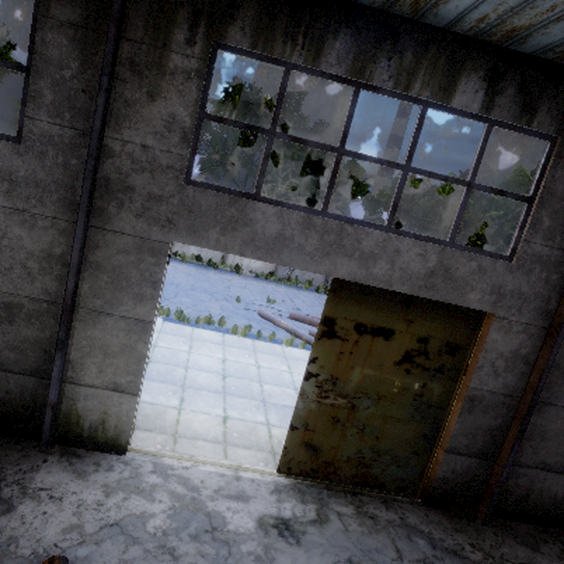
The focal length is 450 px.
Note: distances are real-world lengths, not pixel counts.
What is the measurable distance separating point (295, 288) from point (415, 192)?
919 centimetres

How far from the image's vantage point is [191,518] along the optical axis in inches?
272

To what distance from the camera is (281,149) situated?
24.3 meters

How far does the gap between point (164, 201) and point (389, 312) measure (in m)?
4.22

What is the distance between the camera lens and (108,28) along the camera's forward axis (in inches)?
228

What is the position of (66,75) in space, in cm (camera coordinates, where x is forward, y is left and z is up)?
(609, 309, 296)

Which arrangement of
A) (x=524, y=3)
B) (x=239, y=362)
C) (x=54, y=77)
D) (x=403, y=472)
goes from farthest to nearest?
1. (x=239, y=362)
2. (x=403, y=472)
3. (x=54, y=77)
4. (x=524, y=3)

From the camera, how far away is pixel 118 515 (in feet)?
21.5

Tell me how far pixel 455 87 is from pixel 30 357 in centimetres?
790

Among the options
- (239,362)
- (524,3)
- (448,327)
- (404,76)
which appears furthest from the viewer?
(239,362)

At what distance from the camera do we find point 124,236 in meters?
6.78

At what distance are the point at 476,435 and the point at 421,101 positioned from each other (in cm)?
595

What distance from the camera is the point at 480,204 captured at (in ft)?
92.5

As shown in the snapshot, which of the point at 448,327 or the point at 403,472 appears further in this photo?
the point at 403,472

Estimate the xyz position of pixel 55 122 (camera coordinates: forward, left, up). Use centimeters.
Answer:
(622, 331, 232)

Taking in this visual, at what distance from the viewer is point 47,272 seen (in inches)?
266

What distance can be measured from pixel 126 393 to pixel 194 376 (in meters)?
4.01

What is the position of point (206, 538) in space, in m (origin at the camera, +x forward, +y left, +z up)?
(6.64, 1.12, -3.72)

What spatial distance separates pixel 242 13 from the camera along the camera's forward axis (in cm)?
620

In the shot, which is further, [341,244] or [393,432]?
[393,432]

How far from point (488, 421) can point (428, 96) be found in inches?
228

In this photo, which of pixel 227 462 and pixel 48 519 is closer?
pixel 48 519

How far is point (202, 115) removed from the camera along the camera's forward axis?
6543 millimetres
